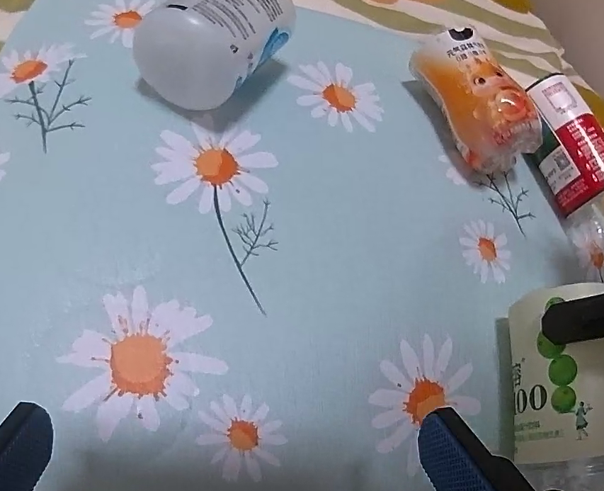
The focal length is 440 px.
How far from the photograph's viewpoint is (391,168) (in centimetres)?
24.9

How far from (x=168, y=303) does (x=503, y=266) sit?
0.19 meters

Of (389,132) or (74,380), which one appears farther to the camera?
(389,132)

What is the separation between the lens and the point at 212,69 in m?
0.19

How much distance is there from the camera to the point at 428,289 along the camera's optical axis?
223 mm

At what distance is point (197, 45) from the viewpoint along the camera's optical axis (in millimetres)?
182

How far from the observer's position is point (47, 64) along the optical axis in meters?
0.21

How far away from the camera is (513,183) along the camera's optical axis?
0.929ft

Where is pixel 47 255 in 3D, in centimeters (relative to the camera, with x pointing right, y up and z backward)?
(-11.2, -0.3, -17.0)

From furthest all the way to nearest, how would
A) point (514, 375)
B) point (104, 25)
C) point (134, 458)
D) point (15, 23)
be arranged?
1. point (15, 23)
2. point (104, 25)
3. point (514, 375)
4. point (134, 458)

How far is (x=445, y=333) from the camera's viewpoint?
0.21m

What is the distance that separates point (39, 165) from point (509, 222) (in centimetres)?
27.9

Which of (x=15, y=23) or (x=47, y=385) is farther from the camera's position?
(x=15, y=23)

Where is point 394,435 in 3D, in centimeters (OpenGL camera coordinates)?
(4.5, -8.6, -18.5)

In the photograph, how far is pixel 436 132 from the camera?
0.28m

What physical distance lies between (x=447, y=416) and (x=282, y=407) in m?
0.09

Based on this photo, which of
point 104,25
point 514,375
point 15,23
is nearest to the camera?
point 514,375

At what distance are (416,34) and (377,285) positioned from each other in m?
0.58

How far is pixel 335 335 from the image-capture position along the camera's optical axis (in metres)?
0.20

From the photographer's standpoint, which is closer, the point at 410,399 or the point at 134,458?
the point at 134,458

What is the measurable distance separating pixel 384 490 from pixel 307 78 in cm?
23.4

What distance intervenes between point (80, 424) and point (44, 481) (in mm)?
29

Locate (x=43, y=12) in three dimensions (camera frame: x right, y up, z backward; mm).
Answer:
(-168, 166, -229)
